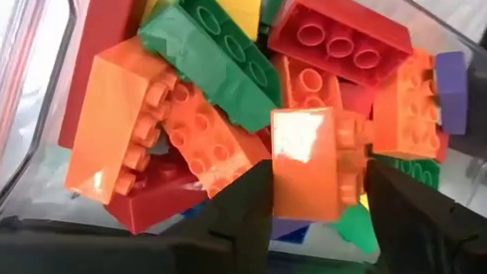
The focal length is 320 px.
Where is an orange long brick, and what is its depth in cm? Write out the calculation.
Location: (404, 107)
Opposite edges: (374, 104), (435, 104)
Size in the image = 435 − 374 = 61 px
Actual size ≈ 3.5 cm
Depth = focal length × actual size ÷ size in the image = 320 × 3.5 ÷ 61 = 18.4 cm
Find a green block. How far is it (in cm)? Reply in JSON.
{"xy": [190, 31], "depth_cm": 11.6}
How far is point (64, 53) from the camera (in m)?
0.174
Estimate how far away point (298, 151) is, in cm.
9.6
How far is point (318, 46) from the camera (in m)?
0.163
